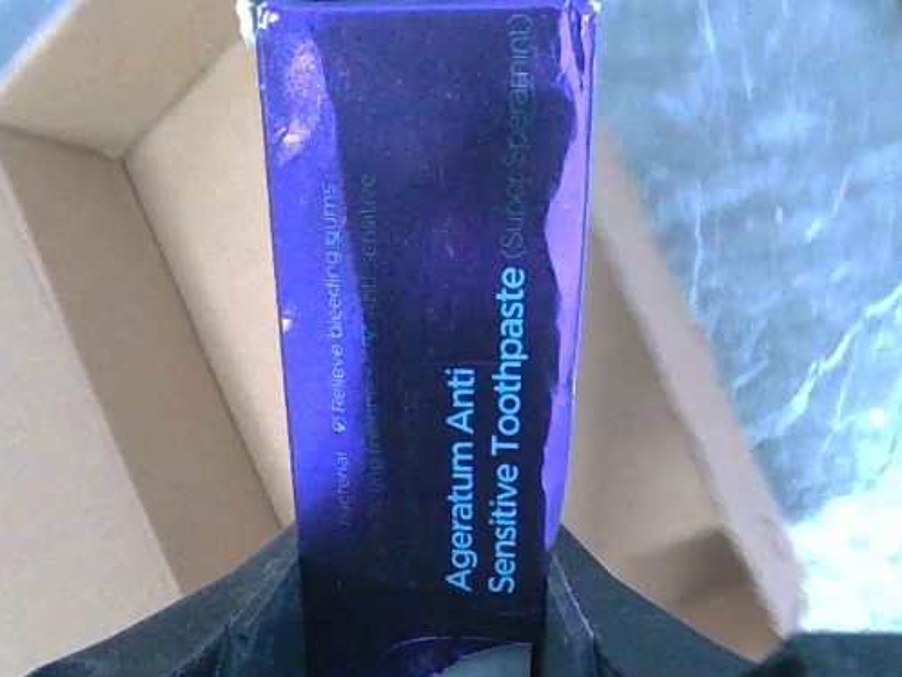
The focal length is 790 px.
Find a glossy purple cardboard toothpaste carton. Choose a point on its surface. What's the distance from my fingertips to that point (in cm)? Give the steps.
Where the fingertips would meet: pixel (432, 531), depth ≈ 14.9 cm
Glossy purple cardboard toothpaste carton: pixel (423, 95), depth ≈ 8.8 cm
Ahead = object depth - fingertip depth = 8.8 - 14.9 = -6.1 cm
Right of the fingertips ≈ 0.1 cm
Down from the fingertips ≈ -5.6 cm
Total distance = sqrt(ahead^2 + right^2 + down^2) = sqrt((-6.1)^2 + 0.1^2 + (-5.6)^2) = 8.3 cm
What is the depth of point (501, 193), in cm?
9.0
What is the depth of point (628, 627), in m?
0.088
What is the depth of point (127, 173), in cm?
32.8
